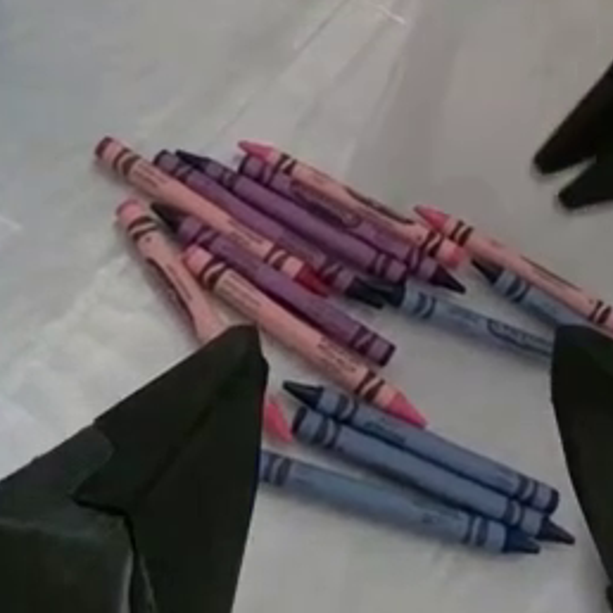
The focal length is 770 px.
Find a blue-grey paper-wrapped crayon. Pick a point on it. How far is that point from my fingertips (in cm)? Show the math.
Where the fingertips would meet: pixel (408, 367), depth ~ 11.0 cm
Blue-grey paper-wrapped crayon: pixel (407, 469), depth ~ 21.9 cm
Ahead = object depth - fingertip depth = 21.9 - 11.0 = 10.9 cm
Right of the fingertips ~ 1.0 cm
Down from the fingertips ~ 4.8 cm
Straight-line distance = sqrt(ahead**2 + right**2 + down**2) = sqrt(10.9**2 + 1.0**2 + 4.8**2) = 12.0 cm
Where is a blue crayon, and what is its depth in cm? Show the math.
Position in the image: (333, 402)
Edges: (284, 382), (558, 503)
Size in pixels = sqrt((558 - 284)**2 + (503 - 382)**2) = 300 px
Actual size ~ 9.0 cm
Distance from the camera = focal length * actual size / size in pixels = 770 * 9.0 / 300 = 23.1 cm
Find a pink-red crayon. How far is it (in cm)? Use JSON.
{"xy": [533, 272], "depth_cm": 28.8}
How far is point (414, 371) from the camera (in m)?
0.250
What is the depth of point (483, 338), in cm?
26.8
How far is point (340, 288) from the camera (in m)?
0.252
